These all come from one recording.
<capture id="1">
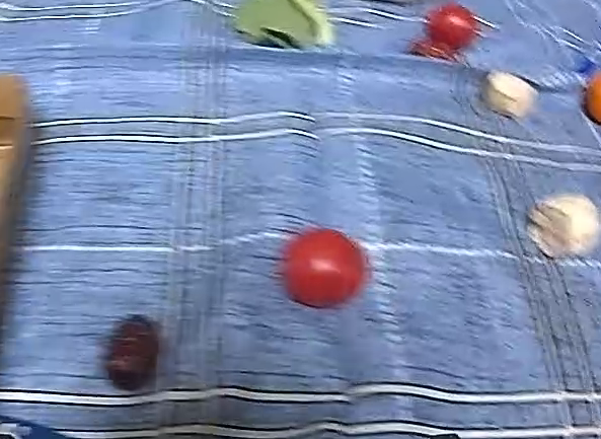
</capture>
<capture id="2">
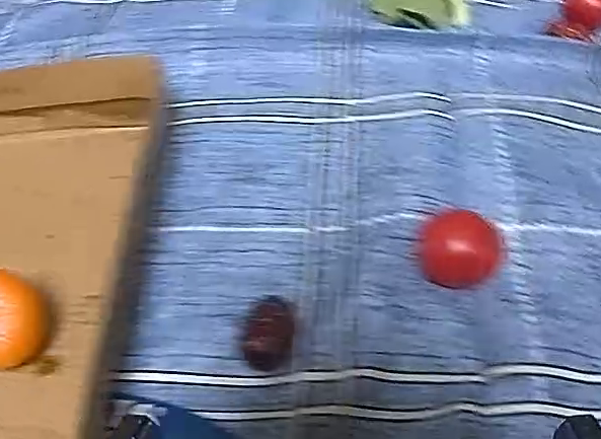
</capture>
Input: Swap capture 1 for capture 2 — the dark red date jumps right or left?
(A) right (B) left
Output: (A)
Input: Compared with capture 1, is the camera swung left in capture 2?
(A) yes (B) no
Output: (A)
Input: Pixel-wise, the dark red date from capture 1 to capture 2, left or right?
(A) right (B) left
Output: (A)
